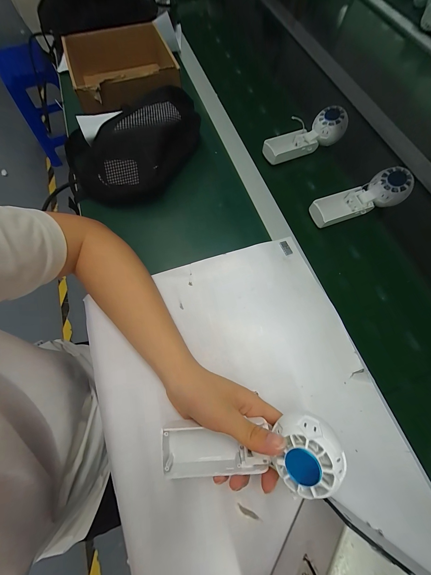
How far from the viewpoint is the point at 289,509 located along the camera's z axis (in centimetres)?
24.1

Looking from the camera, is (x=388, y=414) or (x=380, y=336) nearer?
(x=388, y=414)

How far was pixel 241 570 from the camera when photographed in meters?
0.227

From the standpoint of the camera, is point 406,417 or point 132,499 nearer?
point 132,499

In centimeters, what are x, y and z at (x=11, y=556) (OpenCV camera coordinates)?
(-17.8, 23.4, 19.3)

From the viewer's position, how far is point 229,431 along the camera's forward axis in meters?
0.201

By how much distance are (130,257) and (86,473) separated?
356 millimetres

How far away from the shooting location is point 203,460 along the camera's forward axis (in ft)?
0.771

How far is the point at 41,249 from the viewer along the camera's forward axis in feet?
0.766

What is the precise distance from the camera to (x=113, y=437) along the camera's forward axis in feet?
0.874

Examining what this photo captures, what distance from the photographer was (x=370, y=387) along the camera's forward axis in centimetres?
28.1

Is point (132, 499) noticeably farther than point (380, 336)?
No

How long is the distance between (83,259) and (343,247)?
386mm

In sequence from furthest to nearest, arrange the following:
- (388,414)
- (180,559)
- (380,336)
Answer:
(380,336) → (388,414) → (180,559)

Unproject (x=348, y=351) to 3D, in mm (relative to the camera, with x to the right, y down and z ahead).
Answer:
(177, 85, 296)

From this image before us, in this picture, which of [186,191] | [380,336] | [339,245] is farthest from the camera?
[186,191]

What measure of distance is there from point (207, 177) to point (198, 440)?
0.447m

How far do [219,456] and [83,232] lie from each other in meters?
0.302

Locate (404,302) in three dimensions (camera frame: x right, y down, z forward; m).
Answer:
(0.302, 0.024, 0.353)

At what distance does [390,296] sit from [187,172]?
1.353ft

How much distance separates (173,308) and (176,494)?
0.213 meters

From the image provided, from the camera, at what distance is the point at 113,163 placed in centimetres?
36.9

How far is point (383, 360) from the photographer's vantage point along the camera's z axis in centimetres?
31.6
